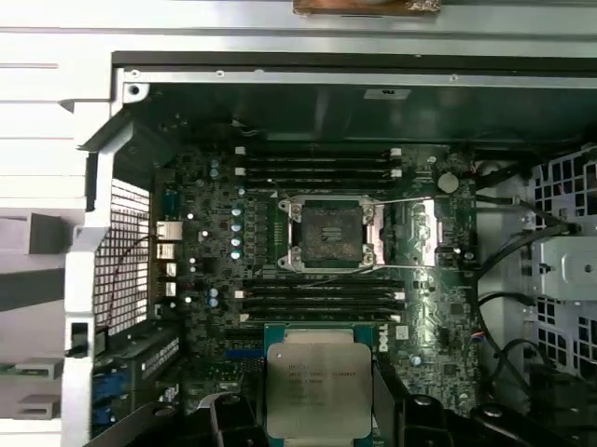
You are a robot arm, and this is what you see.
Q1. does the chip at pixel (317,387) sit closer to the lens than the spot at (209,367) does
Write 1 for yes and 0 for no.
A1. 1

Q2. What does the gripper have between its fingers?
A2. A computer processor with a silvery metal top.

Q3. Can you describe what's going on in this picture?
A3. The view looks down into an open metal computer case with a green motherboard inside. An empty-looking processor socket with a raised metal frame sits between two groups of long dark memory slots, and cables run along the right side. At the bottom, dark gripper fingers hold a square processor with a silvery metal top.

